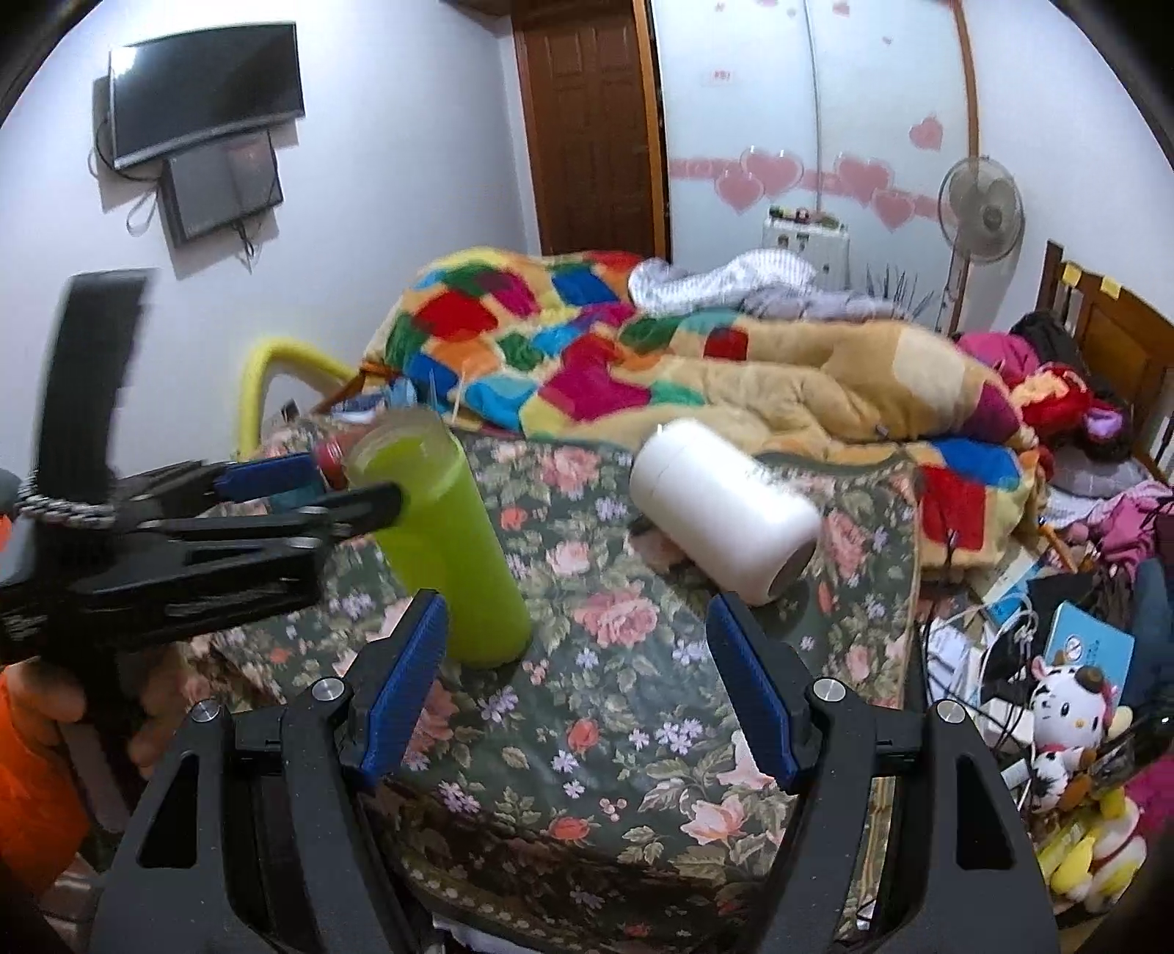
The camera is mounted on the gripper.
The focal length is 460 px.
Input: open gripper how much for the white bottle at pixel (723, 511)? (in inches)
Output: 3.1
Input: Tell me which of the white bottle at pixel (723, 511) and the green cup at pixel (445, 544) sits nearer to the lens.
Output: green cup
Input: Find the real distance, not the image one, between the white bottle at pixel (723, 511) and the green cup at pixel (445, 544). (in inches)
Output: 6.6
